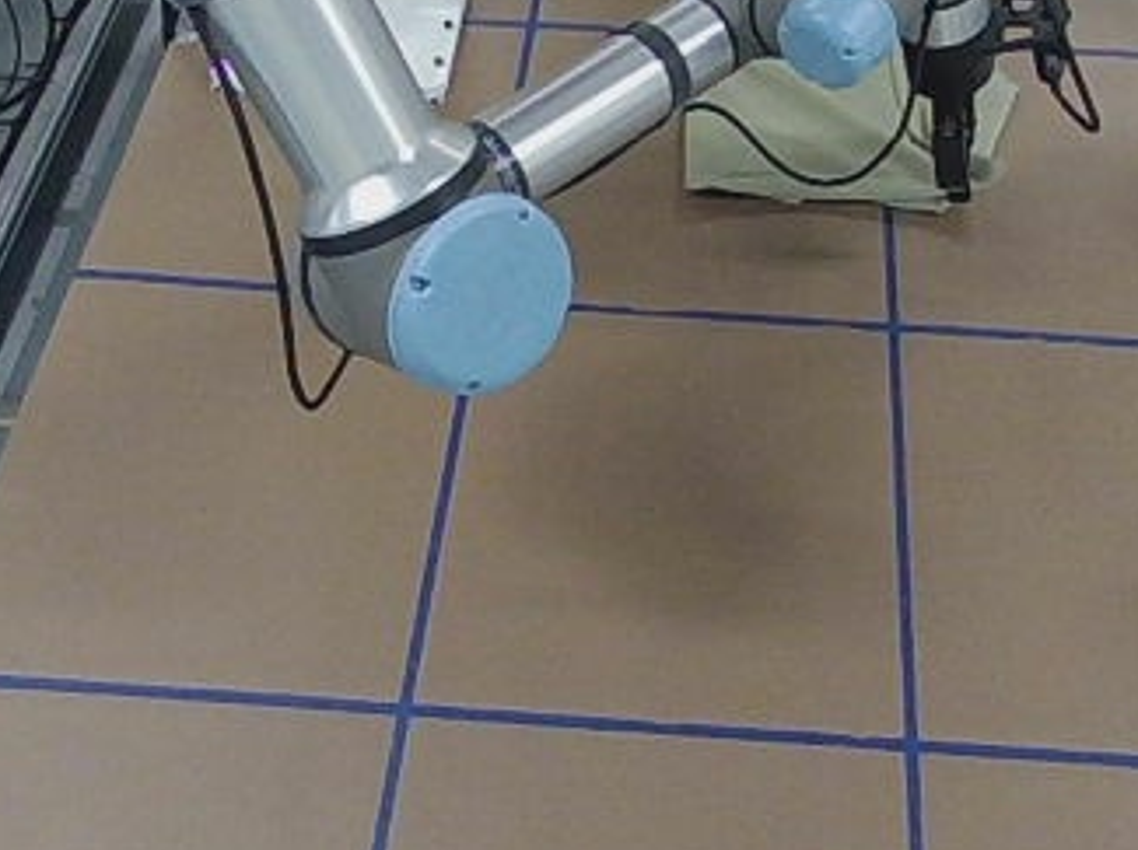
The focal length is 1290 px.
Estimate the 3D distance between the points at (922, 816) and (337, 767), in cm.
44.7
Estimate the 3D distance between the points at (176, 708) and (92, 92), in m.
1.86
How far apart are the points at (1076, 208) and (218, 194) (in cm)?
87.8
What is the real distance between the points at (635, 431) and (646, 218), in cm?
25.2
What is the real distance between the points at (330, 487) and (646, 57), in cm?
46.8
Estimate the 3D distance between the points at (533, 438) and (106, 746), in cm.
42.1
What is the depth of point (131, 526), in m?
1.11
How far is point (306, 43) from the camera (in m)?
0.66
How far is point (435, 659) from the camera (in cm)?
104.4
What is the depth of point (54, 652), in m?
1.05
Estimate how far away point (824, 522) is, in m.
1.12
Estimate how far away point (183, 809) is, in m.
0.97
